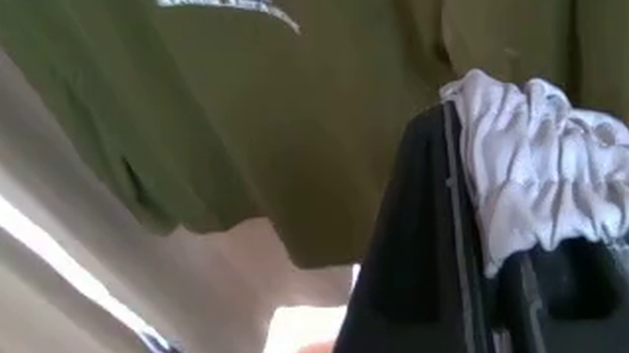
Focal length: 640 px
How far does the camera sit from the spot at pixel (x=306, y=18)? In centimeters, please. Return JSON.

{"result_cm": 37.0}

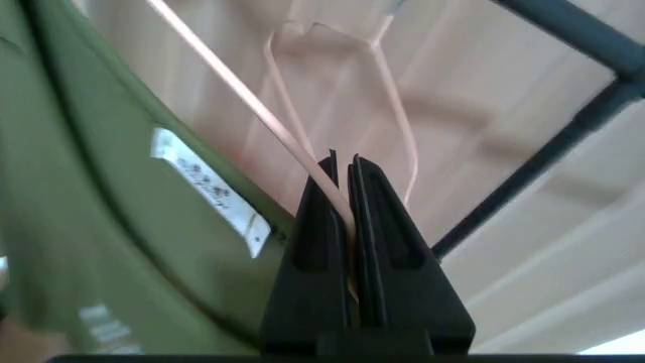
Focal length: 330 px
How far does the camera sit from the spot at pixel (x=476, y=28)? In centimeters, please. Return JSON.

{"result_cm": 44.4}

